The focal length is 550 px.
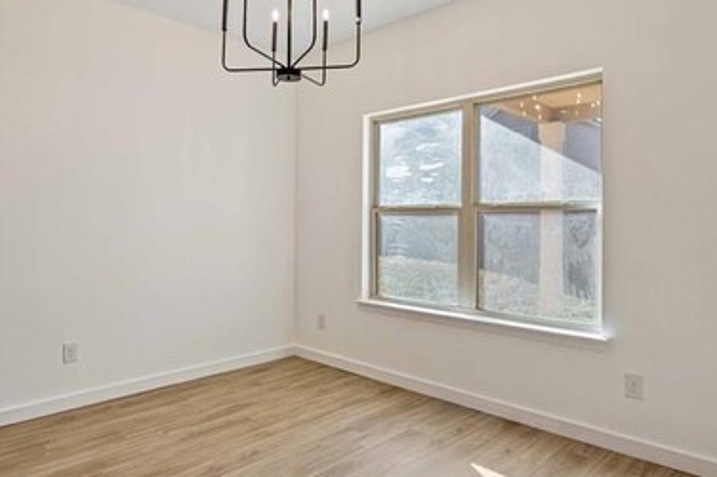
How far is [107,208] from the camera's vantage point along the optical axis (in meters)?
3.58

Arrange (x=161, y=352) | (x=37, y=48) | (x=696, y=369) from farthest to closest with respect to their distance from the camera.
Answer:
1. (x=161, y=352)
2. (x=37, y=48)
3. (x=696, y=369)

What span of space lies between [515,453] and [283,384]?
175cm

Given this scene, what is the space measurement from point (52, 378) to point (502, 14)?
3585mm

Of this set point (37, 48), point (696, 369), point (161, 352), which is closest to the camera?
point (696, 369)

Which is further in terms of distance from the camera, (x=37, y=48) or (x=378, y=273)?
(x=378, y=273)

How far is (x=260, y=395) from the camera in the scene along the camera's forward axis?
372 cm

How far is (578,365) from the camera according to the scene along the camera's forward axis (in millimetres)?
3068

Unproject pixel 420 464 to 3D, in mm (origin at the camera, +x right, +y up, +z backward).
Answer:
(307, -1124, -2745)

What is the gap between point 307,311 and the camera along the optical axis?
4687 millimetres

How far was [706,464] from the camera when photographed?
263 centimetres

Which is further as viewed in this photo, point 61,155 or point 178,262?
point 178,262

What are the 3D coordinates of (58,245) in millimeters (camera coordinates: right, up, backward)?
(-1880, -40, -3370)

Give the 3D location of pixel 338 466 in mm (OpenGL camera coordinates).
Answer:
(-101, -1122, -2709)

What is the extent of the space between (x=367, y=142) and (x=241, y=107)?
1.05m

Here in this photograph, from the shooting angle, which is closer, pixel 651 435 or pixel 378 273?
pixel 651 435

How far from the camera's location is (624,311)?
9.51 ft

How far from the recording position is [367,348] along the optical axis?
4.22m

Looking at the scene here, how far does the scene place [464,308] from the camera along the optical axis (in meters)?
3.73

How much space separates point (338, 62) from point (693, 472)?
11.8 ft

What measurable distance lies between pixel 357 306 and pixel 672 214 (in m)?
2.29

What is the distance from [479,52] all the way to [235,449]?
9.11ft

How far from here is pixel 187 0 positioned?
11.6 feet
